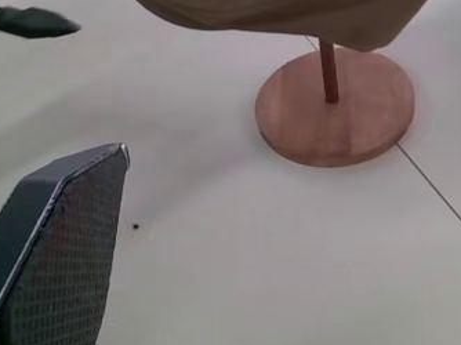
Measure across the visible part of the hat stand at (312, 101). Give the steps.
Physical span ≈ 14.0 cm
Edges: (260, 89), (408, 125)
Span in the image = √((408 − 260)² + (125 − 89)²) = 152 px
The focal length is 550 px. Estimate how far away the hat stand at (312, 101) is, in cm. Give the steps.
Distance = focal length × physical span / span in the image = 550 × 14.0 / 152 = 50.7 cm
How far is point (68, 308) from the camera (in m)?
0.072
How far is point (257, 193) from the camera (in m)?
0.445
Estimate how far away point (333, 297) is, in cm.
36.7
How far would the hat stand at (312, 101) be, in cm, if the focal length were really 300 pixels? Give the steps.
Distance = focal length × physical span / span in the image = 300 × 14.0 / 152 = 27.6 cm
